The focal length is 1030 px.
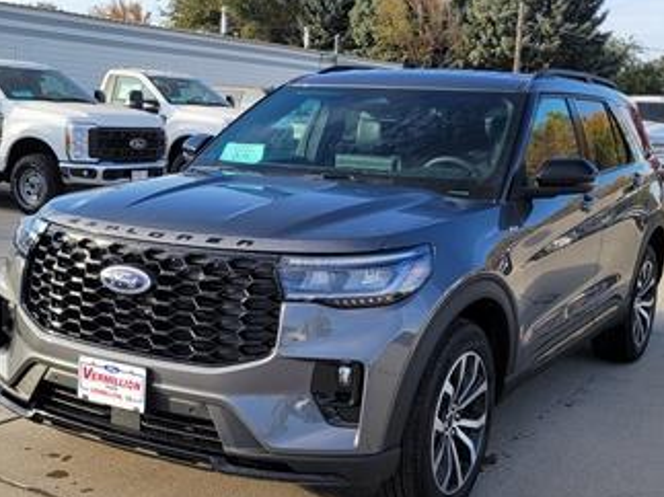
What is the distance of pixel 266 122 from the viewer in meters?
5.19

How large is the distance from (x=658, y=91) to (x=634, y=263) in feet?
225

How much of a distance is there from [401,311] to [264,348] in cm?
49

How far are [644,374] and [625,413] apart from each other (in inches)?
36.3

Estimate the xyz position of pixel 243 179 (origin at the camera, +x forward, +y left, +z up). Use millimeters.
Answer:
(4505, 388, 301)

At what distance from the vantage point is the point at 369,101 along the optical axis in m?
5.02

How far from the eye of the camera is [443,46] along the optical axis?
5858 centimetres

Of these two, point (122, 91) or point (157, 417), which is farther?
point (122, 91)

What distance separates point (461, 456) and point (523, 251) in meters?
0.93

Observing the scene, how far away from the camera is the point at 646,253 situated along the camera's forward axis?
6.50 meters

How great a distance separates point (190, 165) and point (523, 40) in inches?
2065

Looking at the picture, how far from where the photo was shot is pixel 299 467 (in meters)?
3.38

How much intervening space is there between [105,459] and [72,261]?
104 cm

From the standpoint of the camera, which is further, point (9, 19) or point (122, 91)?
point (9, 19)

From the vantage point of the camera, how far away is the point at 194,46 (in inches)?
1151

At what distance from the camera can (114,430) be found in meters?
3.59

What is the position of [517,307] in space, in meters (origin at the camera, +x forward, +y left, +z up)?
(4.28, -0.77, -0.24)

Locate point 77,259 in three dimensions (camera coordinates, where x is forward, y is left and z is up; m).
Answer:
(3.73, 0.93, -0.04)

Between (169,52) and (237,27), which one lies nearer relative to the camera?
(169,52)

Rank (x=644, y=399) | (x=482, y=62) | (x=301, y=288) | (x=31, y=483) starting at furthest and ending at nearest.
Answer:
(x=482, y=62) > (x=644, y=399) > (x=31, y=483) > (x=301, y=288)

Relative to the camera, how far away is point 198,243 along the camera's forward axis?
3.52 m

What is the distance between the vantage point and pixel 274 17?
206 feet

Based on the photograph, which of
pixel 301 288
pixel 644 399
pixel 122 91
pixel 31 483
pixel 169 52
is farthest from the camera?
pixel 169 52
